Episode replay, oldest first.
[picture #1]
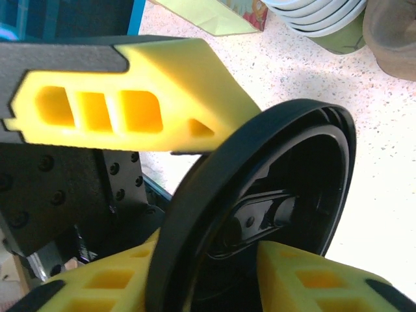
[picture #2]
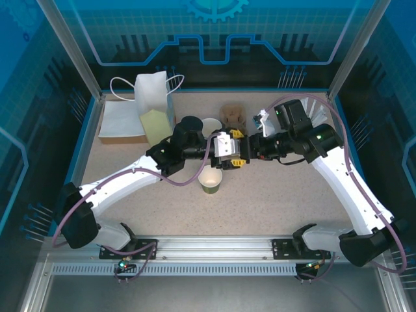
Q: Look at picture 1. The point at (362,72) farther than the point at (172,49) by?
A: roughly 10.0 inches
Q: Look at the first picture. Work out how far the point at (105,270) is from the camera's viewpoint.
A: roughly 2.8 inches
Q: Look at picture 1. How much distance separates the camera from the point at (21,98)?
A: roughly 2.6 inches
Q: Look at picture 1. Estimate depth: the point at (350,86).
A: roughly 12.9 inches
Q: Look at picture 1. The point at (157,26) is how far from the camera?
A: roughly 24.2 inches
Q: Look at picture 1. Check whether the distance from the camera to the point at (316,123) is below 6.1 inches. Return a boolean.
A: true
